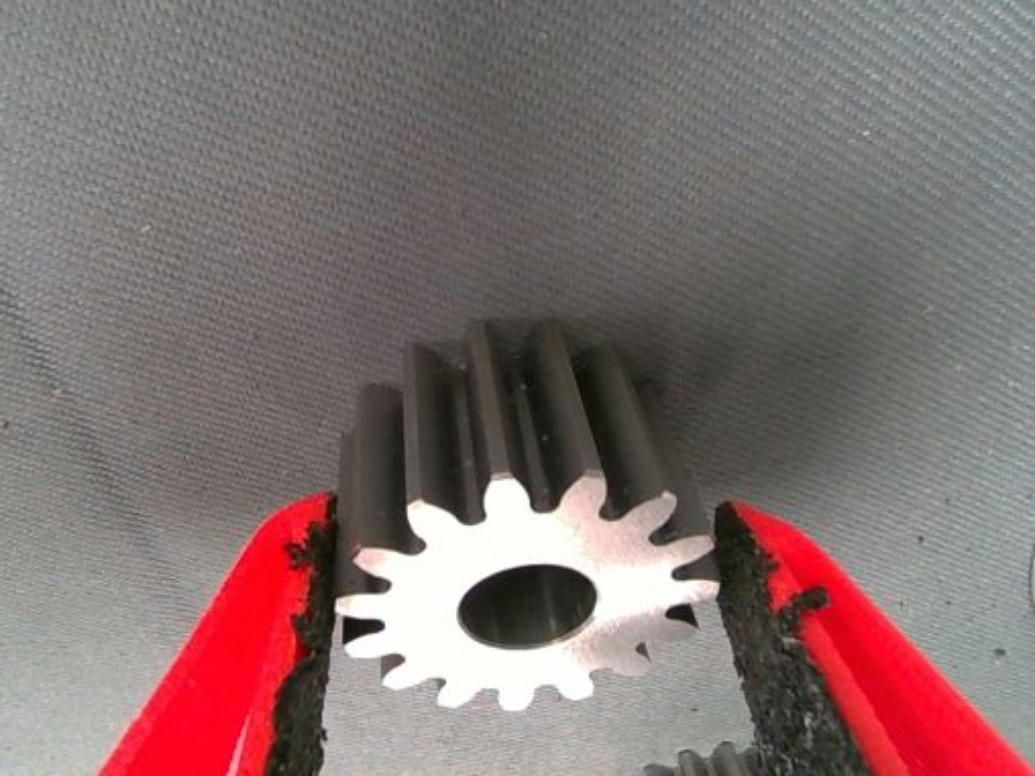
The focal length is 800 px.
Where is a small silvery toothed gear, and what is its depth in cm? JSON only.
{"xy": [526, 540], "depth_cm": 7.9}
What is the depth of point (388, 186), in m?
0.080
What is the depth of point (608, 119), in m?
0.078
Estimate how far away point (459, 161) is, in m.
0.079
